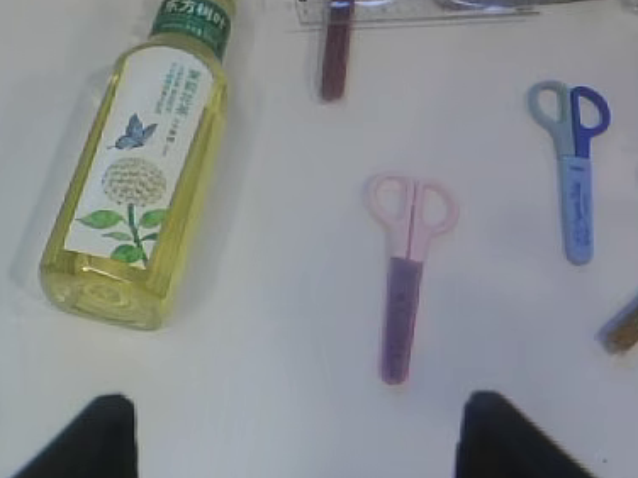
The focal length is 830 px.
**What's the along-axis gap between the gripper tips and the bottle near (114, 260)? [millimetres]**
About 234 mm.

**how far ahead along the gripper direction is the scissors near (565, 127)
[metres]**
About 0.40 m.

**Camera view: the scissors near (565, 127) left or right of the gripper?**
Right.

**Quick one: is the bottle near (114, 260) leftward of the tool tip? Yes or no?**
Yes.

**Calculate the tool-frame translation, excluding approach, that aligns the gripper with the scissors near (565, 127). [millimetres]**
Right: 169 mm, down: 53 mm.

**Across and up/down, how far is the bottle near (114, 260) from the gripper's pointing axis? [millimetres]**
Left: 77 mm, down: 70 mm.

